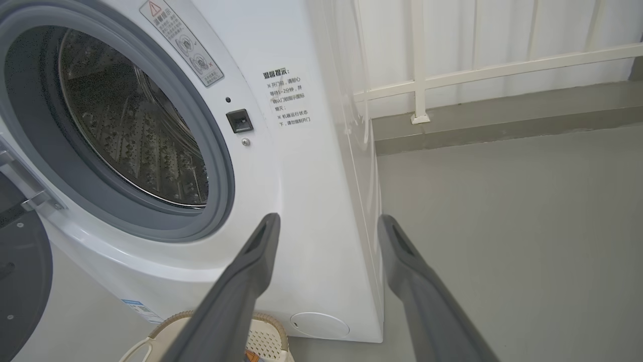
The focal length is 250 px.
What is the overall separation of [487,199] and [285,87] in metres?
0.703

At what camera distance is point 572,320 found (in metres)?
0.392

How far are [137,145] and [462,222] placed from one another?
81.6 centimetres

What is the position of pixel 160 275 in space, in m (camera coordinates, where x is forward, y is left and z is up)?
(0.417, 0.283, -0.164)

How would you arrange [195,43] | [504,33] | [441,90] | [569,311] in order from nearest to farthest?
[195,43]
[569,311]
[504,33]
[441,90]

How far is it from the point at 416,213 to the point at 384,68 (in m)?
0.584

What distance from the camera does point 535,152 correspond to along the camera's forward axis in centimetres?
80.3

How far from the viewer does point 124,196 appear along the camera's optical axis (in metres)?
0.415

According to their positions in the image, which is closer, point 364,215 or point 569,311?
point 364,215

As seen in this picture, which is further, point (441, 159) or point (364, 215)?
point (441, 159)

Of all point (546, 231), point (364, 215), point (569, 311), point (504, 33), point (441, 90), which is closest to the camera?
point (364, 215)

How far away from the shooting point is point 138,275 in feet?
1.410

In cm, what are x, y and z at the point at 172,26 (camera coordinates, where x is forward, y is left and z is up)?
(20.1, 12.9, 13.2)

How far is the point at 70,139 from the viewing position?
0.358m

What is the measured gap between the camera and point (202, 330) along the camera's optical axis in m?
0.056

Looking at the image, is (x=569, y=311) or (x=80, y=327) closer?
(x=569, y=311)

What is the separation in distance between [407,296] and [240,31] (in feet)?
0.664

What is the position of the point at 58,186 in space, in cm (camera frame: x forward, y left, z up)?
(34.9, 40.1, -0.8)

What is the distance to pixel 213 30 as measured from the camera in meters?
0.184

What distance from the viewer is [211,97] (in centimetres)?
23.3

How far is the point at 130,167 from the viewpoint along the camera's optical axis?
1.687ft

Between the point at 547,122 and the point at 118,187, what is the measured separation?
1.233m

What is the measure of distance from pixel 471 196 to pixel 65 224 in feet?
3.052
